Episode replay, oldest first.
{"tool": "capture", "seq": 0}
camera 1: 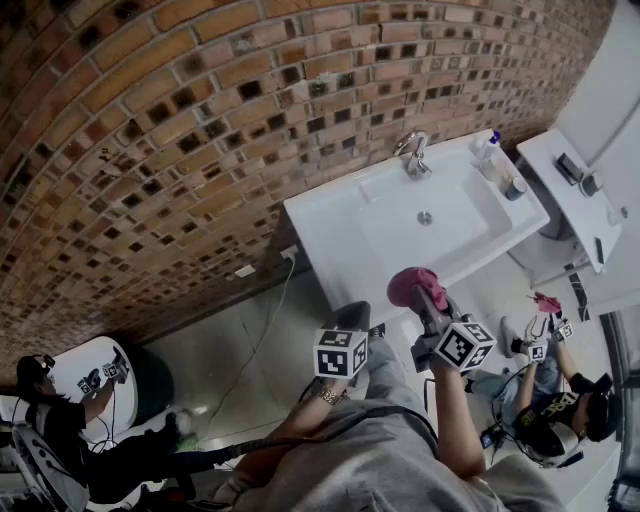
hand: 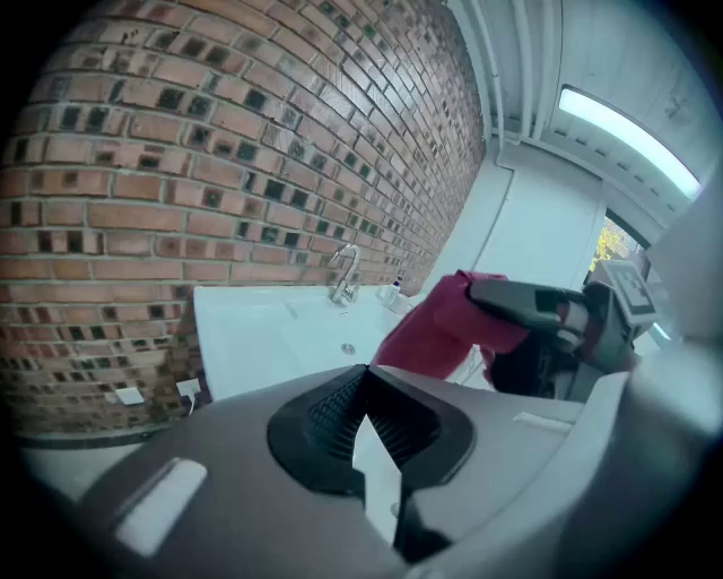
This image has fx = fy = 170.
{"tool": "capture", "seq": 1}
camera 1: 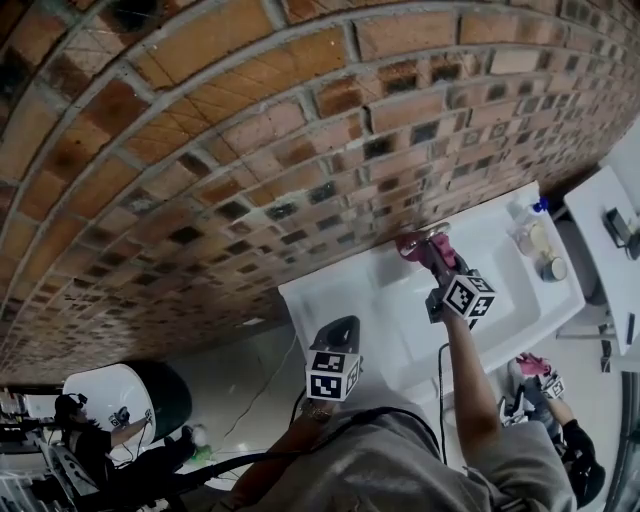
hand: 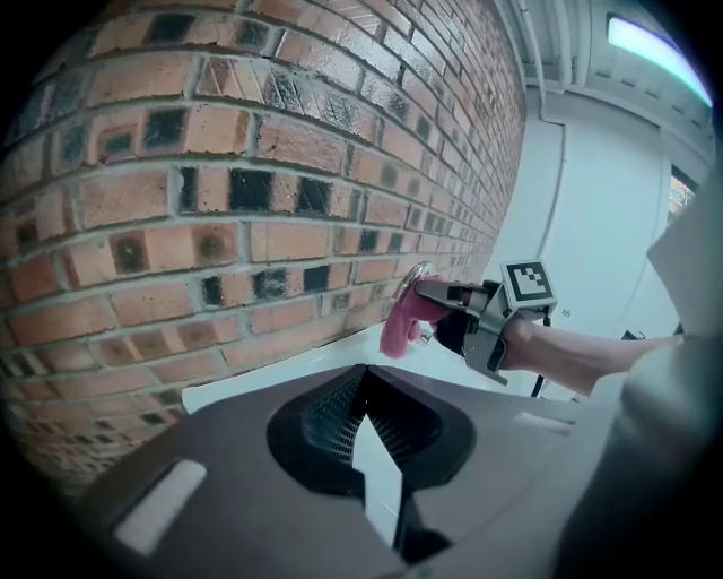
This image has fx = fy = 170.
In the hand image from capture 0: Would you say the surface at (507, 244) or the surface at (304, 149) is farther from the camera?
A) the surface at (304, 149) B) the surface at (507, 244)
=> B
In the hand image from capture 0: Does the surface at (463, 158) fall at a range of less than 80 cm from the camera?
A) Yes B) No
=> B
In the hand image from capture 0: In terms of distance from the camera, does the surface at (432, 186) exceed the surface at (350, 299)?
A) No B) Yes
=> B
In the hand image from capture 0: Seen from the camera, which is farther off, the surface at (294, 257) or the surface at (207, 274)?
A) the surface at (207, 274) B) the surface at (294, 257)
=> B
